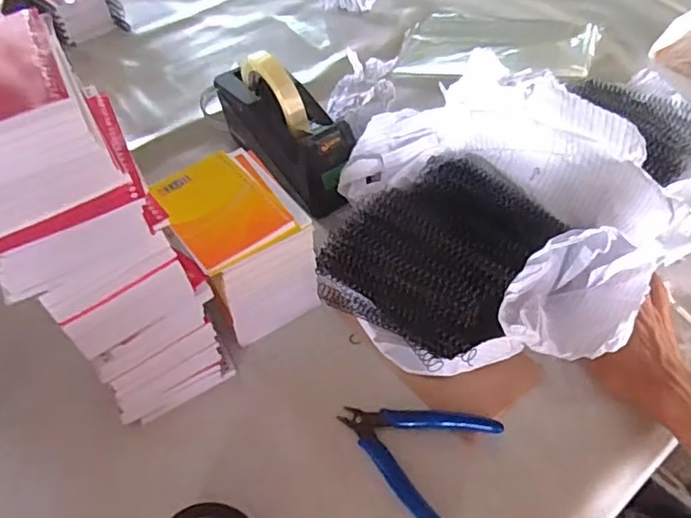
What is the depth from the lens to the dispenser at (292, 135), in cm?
62.3
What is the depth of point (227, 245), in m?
0.483
